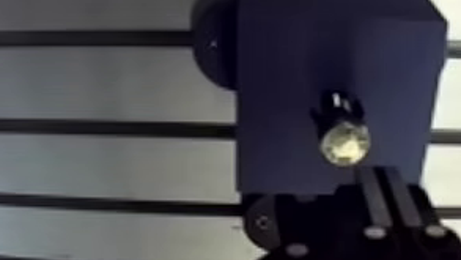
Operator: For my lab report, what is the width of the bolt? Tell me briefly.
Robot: About 1.6 cm.
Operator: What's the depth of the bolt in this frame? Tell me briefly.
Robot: I'd say 20.0 cm.
